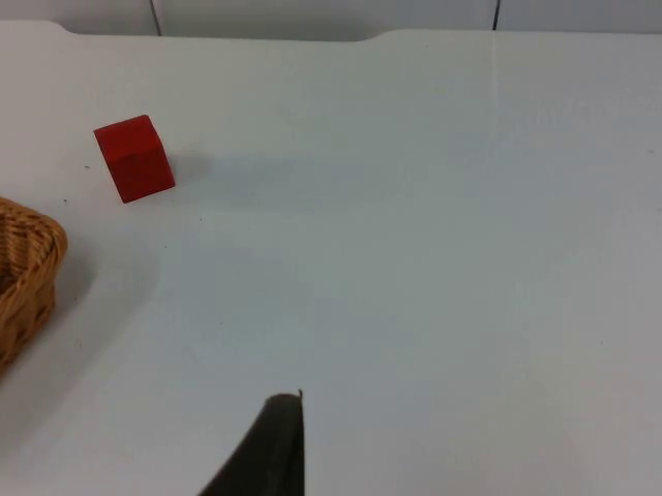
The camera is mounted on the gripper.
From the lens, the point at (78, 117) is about 646 millimetres away.
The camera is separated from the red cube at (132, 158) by 532 millimetres.
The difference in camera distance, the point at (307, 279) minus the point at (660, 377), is 69 millimetres.
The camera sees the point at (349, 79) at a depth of 670 millimetres.
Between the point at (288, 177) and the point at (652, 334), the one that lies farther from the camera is the point at (288, 177).
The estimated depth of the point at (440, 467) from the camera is 394 millimetres.
